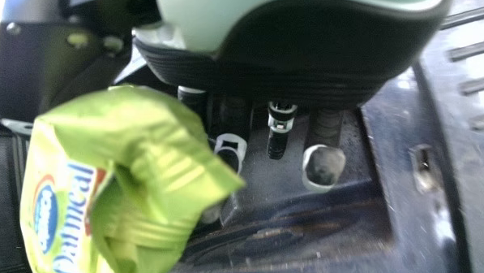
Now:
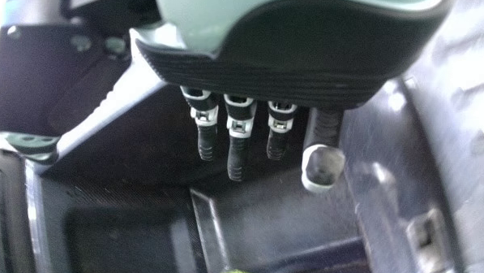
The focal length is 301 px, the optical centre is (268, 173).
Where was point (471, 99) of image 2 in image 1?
[464, 56]
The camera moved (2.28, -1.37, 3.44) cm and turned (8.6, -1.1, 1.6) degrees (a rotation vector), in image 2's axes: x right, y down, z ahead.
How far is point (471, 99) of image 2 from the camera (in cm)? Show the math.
Match in image 1: (464, 56)
Lens distortion: too large to triangulate
Depth by eye ≈ 9.4 cm
